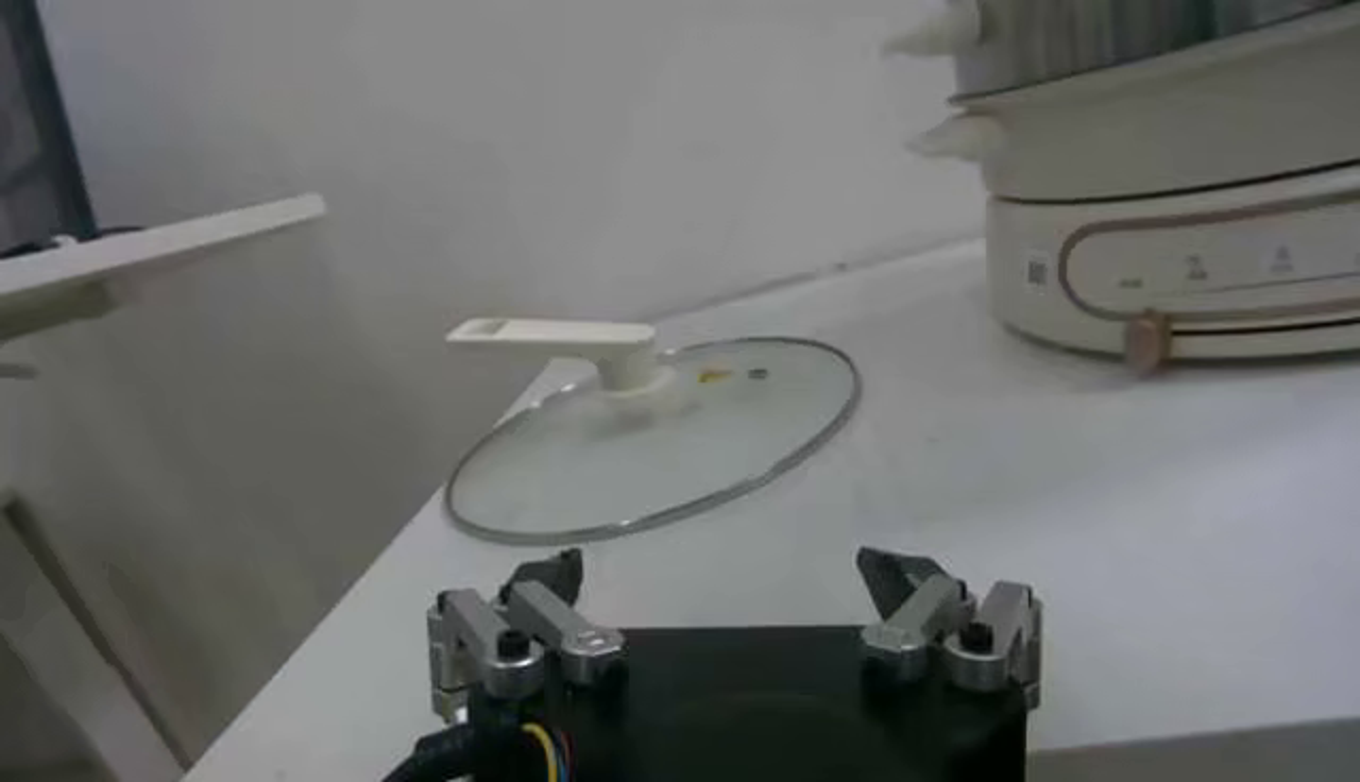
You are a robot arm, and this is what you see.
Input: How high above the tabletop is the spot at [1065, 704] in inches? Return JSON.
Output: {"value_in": 0.0}
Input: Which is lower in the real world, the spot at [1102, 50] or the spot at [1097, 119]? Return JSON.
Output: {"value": "spot at [1097, 119]"}
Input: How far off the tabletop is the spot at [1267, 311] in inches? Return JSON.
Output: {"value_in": 1.5}
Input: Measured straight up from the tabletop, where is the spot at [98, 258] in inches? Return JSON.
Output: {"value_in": 8.3}
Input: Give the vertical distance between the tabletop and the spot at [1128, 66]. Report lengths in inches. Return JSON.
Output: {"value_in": 5.9}
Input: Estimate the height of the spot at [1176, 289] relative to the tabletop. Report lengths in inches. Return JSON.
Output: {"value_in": 1.9}
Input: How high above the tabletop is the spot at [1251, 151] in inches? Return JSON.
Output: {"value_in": 4.1}
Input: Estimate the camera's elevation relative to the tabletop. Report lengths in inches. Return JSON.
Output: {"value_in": 6.9}
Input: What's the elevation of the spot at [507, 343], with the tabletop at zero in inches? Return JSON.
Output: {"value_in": 3.3}
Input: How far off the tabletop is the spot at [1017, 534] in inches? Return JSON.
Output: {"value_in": 0.0}
